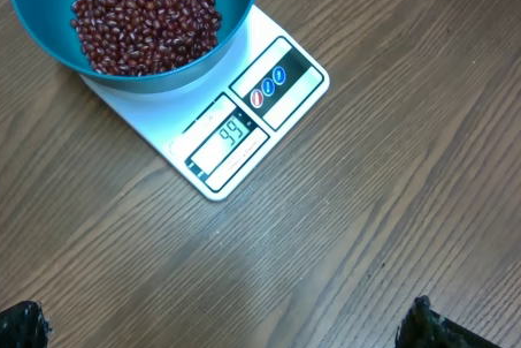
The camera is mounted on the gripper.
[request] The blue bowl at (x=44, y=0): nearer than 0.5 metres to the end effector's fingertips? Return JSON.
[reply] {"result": true}
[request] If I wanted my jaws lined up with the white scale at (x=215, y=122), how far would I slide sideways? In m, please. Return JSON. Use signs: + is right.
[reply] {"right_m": -0.011}
